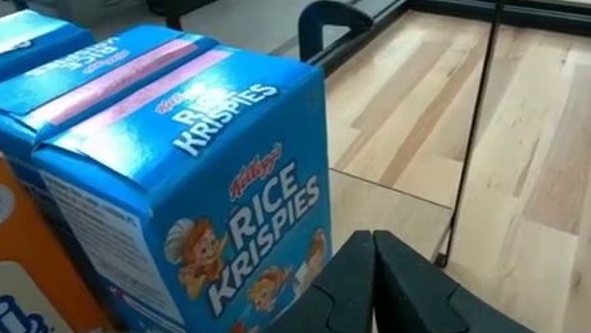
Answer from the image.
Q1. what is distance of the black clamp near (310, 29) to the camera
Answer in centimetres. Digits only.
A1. 57.0

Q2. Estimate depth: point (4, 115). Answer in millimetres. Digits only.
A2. 123

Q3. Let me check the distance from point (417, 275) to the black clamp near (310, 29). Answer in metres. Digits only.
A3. 0.532

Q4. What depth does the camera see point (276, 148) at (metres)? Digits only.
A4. 0.124

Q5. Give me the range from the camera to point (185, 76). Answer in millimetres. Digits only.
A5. 134

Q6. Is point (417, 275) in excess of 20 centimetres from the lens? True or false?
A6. false

